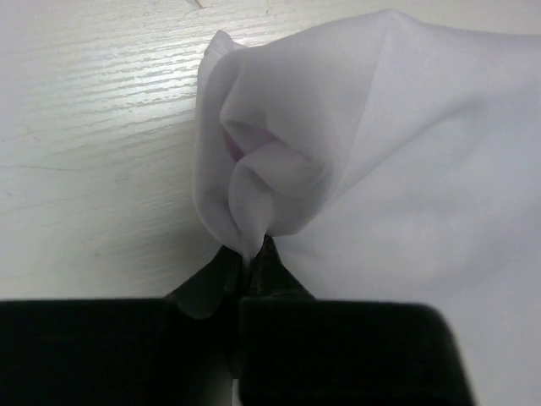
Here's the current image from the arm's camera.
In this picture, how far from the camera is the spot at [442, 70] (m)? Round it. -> Depth: 0.13 m.
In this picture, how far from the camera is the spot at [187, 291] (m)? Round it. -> Depth: 0.08 m.
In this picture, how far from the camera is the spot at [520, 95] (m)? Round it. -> Depth: 0.14 m.
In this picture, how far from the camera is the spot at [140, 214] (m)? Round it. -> Depth: 0.14 m.
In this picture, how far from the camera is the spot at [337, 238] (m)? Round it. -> Depth: 0.14 m.
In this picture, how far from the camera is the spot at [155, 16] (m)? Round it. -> Depth: 0.12 m.
